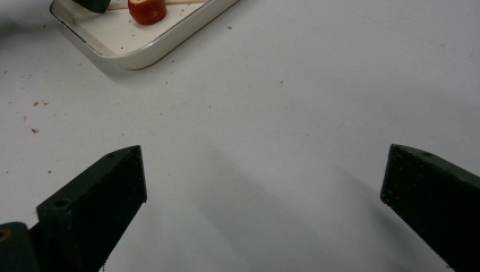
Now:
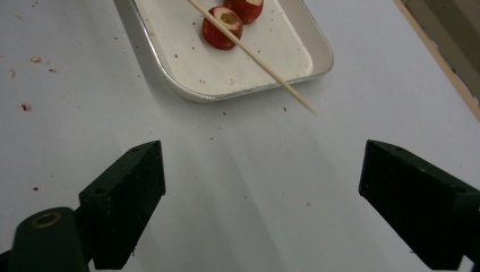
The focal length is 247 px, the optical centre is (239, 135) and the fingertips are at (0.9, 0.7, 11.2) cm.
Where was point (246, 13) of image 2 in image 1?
out of view
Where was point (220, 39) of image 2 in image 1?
[145, 12]
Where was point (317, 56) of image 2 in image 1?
out of view
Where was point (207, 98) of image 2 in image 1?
[146, 47]
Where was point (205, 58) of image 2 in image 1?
[145, 36]
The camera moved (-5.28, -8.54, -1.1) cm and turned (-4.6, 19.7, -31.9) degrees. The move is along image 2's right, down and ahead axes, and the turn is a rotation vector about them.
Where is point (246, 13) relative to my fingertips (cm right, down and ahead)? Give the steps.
Match in image 1: out of view, so can't triangulate
Depth ~ 18.7 cm
Right of the camera = (x - centre x) * depth / focal length = (246 - 239) * 18.7 / 247 = 0.5 cm
Down from the camera = (y - centre y) * depth / focal length = (13 - 135) * 18.7 / 247 = -9.2 cm
From the fingertips = (right, down, depth) - fingertips = (0.5, -9.2, 18.7) - (0.9, 0.7, 11.2) = (-0.4, -9.9, 7.5) cm
Between the fingers? no
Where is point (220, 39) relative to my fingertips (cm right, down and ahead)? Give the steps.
Match in image 1: (145, 12)
Lens distortion: small
Without the rotation = (145, 12) rotated by (4.6, -19.7, 31.9) degrees = (138, -100)
Parallax in y = -100 - 39 = -139 px
Pixels from centre = -100 - 135 = -235 px
Depth = (focal length * move down - pixels from centre * move ahead) / parallax = (247 * (-8.54) - (-235) * (-1.1)) / (-139) = (-2109.38 - 258.5) / (-139) = -2367.88 / (-139) = 17.0 cm
Right of the camera = (x - centre x) * depth / focal length = (220 - 239) * 17.0 / 247 = -1.3 cm
Down from the camera = (y - centre y) * depth / focal length = (39 - 135) * 17.0 / 247 = -6.6 cm
From the fingertips = (right, down, depth) - fingertips = (-1.3, -6.6, 17.0) - (0.9, 0.7, 11.2) = (-2.2, -7.3, 5.8) cm
Between the fingers? no
